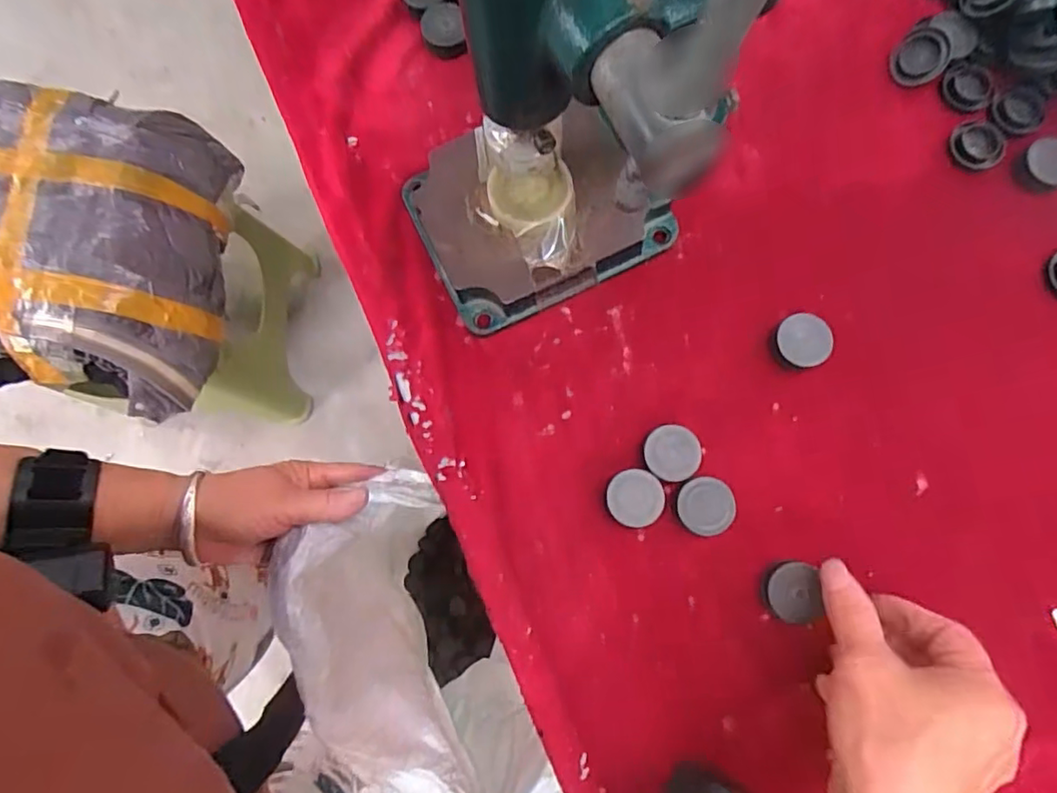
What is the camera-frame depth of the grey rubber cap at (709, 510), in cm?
33.4
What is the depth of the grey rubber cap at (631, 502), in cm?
33.6
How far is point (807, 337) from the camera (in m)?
0.342
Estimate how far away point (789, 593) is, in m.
0.319
